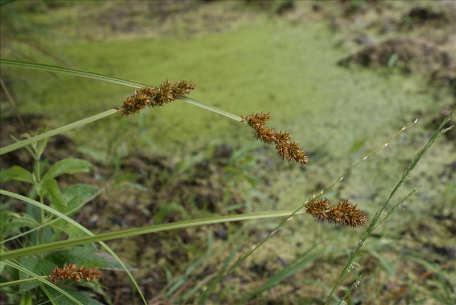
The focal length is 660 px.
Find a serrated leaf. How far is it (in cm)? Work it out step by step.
Pixel: (68, 167)
Endpoints: (44, 174), (89, 163)
Span in pixels = √((89 − 44)² + (174 − 163)²) = 46 px
True span ≈ 3.3 cm
Distance from the camera = focal length × true span ÷ span in pixels = 660 × 3.3 ÷ 46 = 47.3 cm
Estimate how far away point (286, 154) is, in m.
0.375
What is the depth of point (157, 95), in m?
0.381
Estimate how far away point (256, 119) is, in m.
0.384
